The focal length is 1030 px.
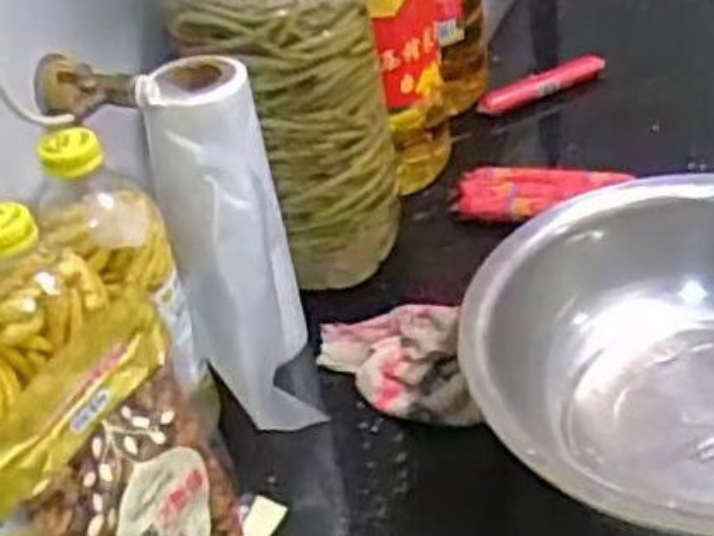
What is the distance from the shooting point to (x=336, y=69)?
831 mm

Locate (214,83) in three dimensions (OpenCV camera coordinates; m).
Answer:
(-0.102, -0.134, 0.758)

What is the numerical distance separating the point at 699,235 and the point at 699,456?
0.642 ft

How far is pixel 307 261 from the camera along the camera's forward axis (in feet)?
3.019

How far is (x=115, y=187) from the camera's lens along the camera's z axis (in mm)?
733

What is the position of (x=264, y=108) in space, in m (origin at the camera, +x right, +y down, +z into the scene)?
(-0.072, -0.126, 0.826)

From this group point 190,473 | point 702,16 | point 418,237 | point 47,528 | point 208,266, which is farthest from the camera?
point 702,16

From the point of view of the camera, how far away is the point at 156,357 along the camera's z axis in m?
0.668

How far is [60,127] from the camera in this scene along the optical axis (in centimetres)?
70.6

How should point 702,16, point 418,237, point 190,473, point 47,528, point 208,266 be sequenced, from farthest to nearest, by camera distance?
1. point 702,16
2. point 418,237
3. point 208,266
4. point 190,473
5. point 47,528

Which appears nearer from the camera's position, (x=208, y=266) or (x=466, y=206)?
(x=208, y=266)

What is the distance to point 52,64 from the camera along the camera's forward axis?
757 millimetres

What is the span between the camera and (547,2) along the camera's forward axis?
1.437 metres

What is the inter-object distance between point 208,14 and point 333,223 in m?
0.208

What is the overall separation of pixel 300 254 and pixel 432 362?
0.174 metres

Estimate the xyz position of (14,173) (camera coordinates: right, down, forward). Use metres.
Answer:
(-0.231, -0.063, 0.715)

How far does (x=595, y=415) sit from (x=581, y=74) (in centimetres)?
56.4

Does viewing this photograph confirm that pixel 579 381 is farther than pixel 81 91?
Yes

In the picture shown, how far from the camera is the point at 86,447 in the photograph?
617 millimetres

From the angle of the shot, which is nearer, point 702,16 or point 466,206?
point 466,206

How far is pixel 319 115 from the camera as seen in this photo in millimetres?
843

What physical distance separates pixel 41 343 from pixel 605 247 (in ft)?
1.472

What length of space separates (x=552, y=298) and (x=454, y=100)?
1.597 ft
